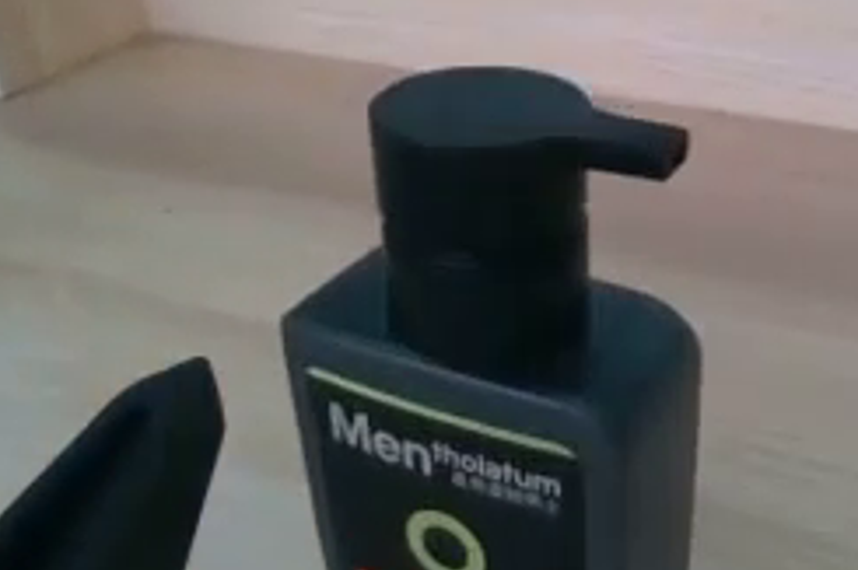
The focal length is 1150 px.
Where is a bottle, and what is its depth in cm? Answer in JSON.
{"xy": [499, 512], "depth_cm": 19.1}
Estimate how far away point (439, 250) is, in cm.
17.4
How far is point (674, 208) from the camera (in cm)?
41.3
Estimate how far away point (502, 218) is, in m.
0.172
